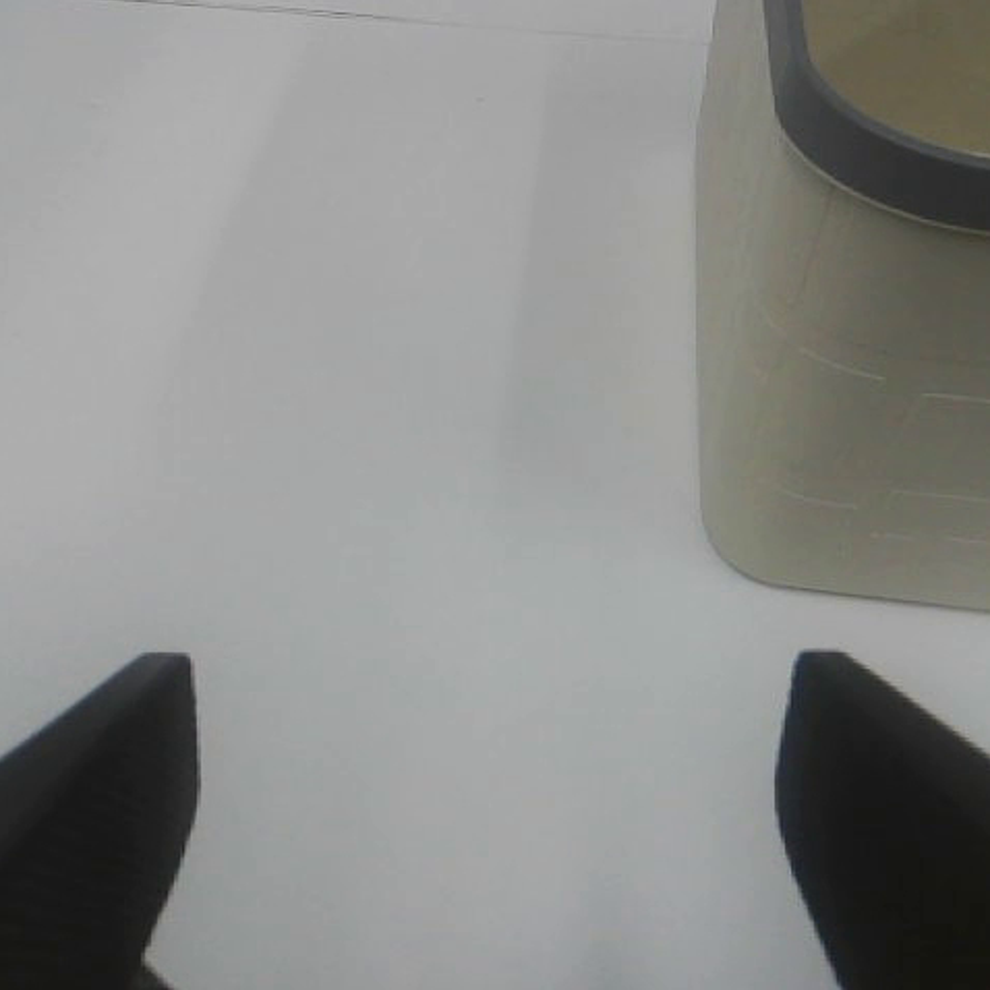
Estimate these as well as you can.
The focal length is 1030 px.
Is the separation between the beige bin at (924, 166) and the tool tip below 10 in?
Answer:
yes
